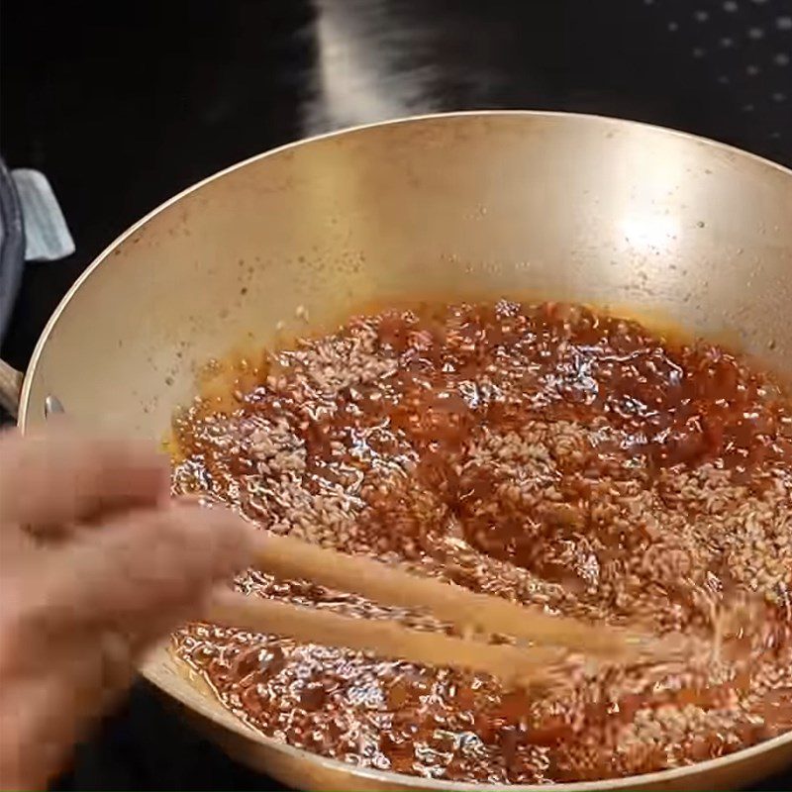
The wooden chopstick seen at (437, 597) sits 65.8cm from the camera.
